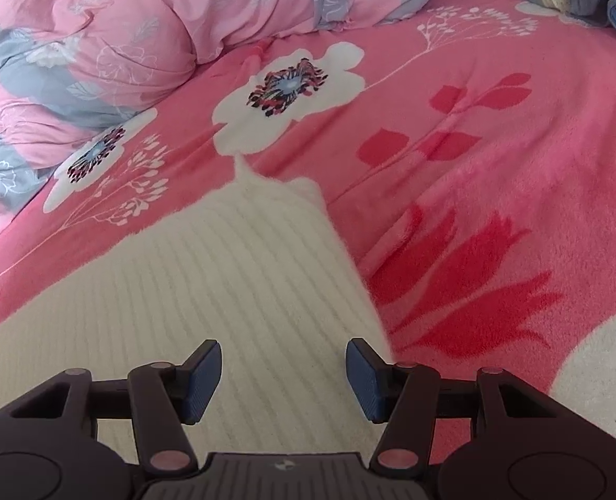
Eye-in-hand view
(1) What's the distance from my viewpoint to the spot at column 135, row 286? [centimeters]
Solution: Estimated at 25.3 cm.
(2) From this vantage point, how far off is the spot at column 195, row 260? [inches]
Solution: I'd estimate 9.6 in.
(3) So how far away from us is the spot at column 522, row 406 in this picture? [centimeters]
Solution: It's 7.5 cm away.
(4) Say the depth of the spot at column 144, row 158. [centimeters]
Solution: Close to 51.0 cm.
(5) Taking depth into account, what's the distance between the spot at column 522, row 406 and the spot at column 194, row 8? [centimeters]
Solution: It's about 67.6 cm.
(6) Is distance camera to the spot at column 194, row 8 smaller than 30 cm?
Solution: No.
